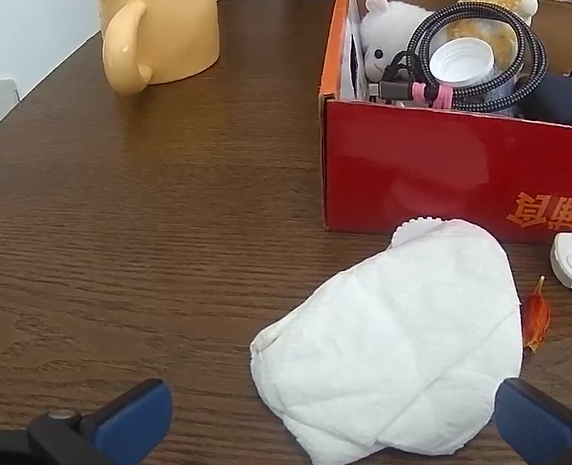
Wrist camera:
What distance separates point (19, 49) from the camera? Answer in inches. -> 31 in.
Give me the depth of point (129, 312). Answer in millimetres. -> About 215 mm from the camera.
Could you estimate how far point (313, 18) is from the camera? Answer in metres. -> About 0.48 m.
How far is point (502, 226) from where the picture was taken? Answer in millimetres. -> 225 mm, roughly.
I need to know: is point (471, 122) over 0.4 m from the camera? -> No.
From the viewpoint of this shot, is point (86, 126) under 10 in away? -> No.
